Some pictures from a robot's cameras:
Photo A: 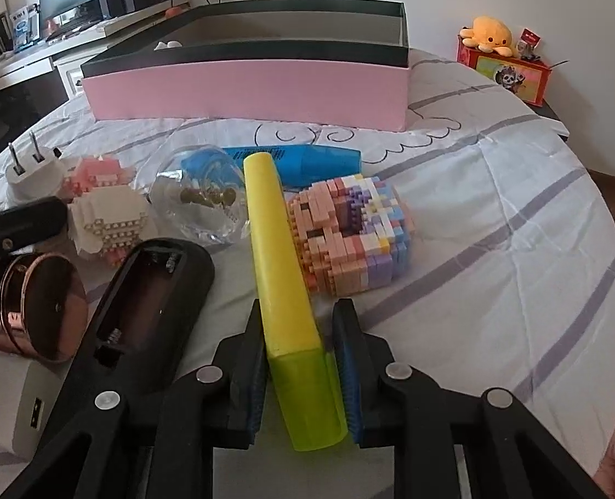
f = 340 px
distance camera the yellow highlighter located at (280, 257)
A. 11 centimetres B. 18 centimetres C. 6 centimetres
A
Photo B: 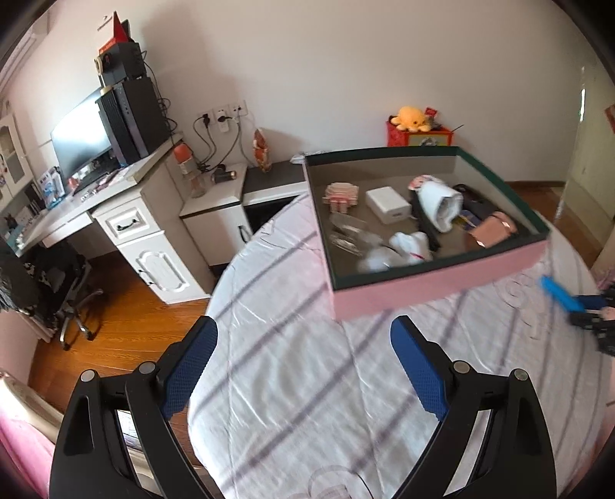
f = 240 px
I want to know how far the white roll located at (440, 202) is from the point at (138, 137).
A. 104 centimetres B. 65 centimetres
A
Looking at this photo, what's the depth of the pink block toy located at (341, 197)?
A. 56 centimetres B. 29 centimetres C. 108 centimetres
B
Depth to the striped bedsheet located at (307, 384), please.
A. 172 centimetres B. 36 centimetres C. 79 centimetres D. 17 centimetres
D
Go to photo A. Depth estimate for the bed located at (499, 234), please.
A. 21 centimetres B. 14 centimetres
B
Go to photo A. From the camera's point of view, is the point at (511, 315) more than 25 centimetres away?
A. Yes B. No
B
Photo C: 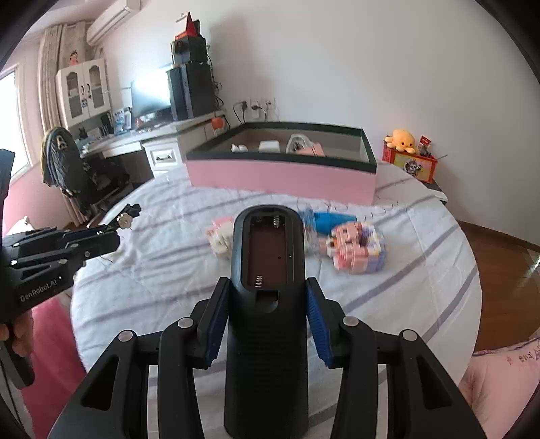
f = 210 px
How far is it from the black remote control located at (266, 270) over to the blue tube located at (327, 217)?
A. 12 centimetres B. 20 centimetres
A
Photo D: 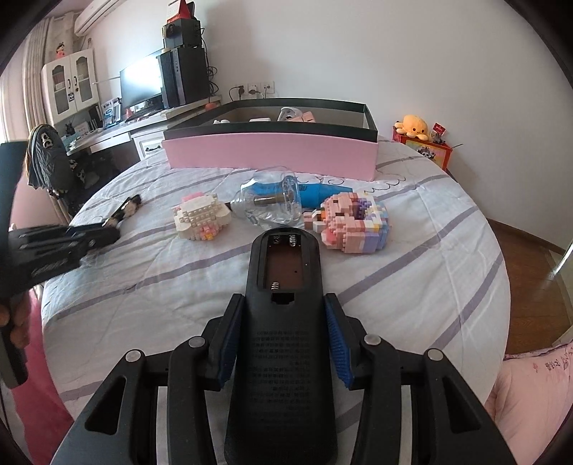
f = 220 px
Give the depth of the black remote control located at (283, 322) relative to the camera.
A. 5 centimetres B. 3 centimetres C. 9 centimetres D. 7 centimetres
C
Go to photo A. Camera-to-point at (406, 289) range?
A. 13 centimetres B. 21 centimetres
A
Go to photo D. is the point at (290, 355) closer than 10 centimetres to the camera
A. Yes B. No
A
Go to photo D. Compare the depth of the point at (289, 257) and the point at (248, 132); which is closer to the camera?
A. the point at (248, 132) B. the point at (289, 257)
B
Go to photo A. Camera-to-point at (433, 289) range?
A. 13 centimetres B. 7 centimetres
A
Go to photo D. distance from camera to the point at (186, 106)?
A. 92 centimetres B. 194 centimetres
A
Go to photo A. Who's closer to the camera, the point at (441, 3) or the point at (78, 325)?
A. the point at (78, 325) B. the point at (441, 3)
A
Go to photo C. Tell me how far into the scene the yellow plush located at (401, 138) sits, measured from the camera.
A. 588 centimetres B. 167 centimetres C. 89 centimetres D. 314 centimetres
C
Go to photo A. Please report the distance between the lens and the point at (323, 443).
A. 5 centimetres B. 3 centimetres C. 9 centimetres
C
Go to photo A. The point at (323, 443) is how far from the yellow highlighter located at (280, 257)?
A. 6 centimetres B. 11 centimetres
A
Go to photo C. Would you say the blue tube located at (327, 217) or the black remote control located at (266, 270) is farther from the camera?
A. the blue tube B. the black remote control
A
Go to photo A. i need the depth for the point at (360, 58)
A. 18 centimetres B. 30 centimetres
A
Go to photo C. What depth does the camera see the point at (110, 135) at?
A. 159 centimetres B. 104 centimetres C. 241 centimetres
A
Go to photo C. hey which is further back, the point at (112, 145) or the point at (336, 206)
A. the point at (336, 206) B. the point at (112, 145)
B
